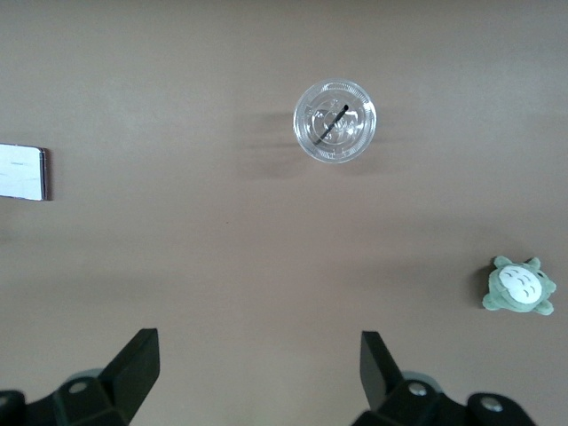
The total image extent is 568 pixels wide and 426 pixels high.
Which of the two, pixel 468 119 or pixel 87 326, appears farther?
pixel 87 326

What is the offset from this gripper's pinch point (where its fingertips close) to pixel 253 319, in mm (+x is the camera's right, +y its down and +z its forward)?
(-47, 125, 443)

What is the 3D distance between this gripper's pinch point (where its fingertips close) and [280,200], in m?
0.41

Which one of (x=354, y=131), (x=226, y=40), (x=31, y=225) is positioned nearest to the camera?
(x=354, y=131)

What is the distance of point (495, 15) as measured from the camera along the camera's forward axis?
514 mm

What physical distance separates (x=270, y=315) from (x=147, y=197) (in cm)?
29.1

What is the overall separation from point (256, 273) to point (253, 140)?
22.4cm

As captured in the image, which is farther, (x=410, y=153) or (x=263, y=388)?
(x=263, y=388)

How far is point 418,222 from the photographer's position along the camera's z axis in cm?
57.3

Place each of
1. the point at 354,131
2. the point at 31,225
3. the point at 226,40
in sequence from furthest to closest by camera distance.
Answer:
the point at 31,225, the point at 226,40, the point at 354,131

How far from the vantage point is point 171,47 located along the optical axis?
0.53m

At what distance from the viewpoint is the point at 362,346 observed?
144mm

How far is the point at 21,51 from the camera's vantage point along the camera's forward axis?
532 mm

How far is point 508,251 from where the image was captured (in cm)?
58.0

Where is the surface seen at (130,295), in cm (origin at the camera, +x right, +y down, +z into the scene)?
(-27.4, 14.2, 60.2)

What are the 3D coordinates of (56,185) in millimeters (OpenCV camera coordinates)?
(-384, -49, 568)

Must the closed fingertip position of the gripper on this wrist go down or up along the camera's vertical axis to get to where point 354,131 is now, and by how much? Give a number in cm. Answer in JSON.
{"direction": "up", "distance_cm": 15.9}

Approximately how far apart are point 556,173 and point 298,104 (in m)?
0.46

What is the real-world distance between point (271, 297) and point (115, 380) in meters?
0.50

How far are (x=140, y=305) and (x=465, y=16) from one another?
70.9 centimetres

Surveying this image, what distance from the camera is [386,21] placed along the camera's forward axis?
518 millimetres

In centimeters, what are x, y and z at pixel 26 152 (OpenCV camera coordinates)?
(-41.4, -9.9, 54.2)

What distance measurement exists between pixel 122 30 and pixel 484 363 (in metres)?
0.83

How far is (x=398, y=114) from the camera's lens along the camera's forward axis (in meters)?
0.54

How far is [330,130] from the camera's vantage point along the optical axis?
1.387ft

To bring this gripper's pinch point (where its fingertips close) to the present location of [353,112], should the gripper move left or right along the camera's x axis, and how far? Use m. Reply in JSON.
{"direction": "right", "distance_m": 0.091}

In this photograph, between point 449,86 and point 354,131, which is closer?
point 354,131
